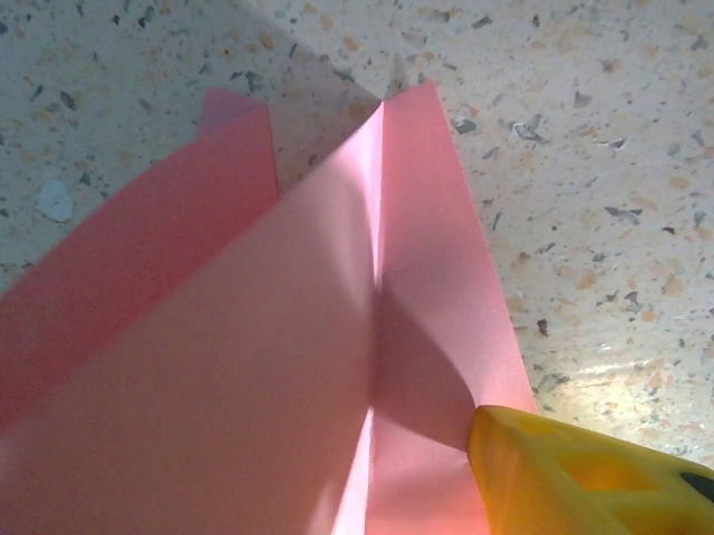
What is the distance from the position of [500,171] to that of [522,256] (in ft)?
0.06

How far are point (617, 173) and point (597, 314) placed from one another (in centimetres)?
2.7

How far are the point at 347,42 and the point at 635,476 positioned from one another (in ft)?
0.28

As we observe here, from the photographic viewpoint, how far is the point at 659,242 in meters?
0.08

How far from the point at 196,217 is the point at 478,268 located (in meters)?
0.05

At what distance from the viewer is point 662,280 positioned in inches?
3.23

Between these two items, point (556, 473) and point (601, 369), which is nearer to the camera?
point (556, 473)

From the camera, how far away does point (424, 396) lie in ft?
0.28

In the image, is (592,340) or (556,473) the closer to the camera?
(556,473)

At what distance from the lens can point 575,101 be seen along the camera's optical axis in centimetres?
7.7

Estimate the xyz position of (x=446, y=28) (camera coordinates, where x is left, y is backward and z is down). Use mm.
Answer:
(-16, -76, -42)

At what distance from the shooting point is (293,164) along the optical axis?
8.2 centimetres

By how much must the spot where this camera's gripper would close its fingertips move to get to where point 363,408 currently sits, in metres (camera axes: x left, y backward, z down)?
(0.000, 0.008, -0.006)

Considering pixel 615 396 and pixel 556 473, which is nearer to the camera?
pixel 556 473

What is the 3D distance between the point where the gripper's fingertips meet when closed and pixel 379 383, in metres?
0.01

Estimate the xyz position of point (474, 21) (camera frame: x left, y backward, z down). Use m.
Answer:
(-0.021, -0.075, -0.043)

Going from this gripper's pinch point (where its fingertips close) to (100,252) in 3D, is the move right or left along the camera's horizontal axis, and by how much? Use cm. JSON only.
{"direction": "left", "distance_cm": 5.0}

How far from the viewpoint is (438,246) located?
0.08 metres

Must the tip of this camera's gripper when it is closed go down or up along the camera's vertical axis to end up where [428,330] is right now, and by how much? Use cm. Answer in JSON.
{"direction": "up", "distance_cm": 2.2}

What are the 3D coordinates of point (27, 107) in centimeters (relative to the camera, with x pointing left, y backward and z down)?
(6.3, -8.3, -3.1)

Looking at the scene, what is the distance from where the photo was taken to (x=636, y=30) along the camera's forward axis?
74mm

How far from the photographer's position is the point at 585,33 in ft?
0.24

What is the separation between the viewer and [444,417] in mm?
85

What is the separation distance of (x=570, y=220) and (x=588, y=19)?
0.04 metres

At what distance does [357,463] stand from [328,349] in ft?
0.08
